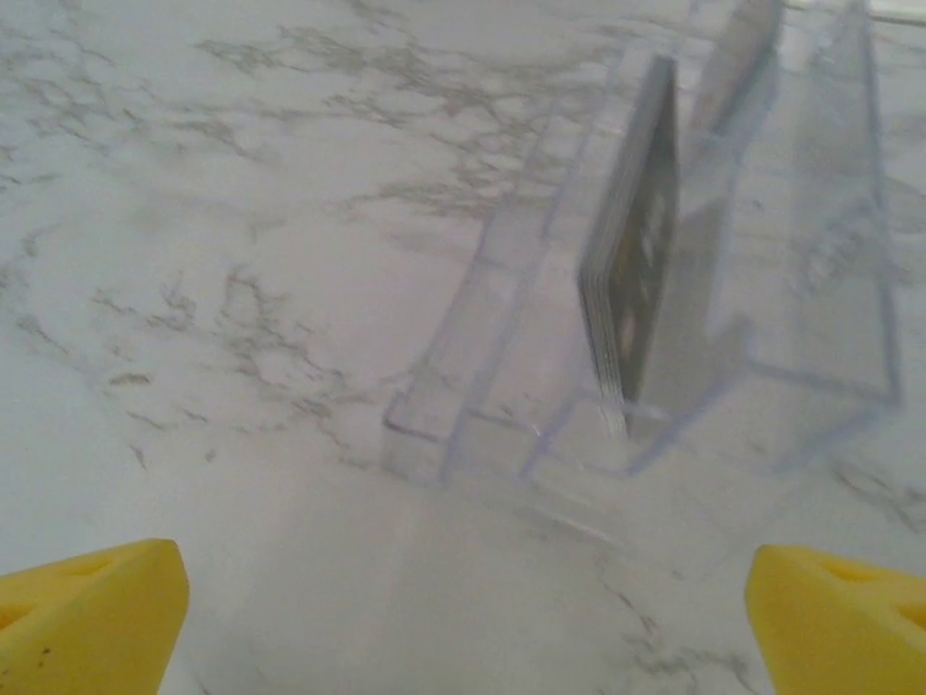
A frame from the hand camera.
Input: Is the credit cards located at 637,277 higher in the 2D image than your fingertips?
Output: yes
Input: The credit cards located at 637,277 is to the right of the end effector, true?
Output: yes
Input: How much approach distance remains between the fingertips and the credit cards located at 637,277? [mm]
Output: 58
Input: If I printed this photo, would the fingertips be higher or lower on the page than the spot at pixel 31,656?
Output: higher
